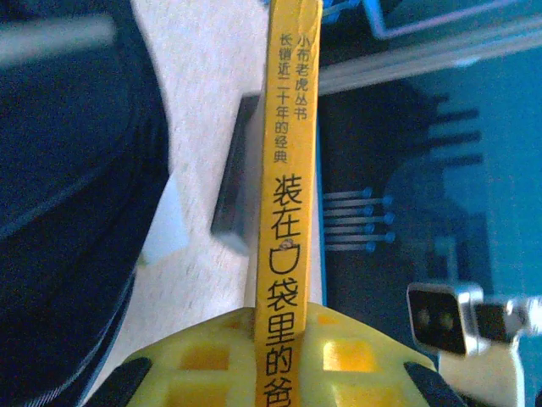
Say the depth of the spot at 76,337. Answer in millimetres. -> 152
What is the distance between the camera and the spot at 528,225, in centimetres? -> 55.7
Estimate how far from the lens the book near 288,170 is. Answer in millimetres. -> 71
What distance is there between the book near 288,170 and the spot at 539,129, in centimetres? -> 68.2
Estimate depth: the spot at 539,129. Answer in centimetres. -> 56.1
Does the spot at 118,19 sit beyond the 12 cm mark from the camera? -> yes
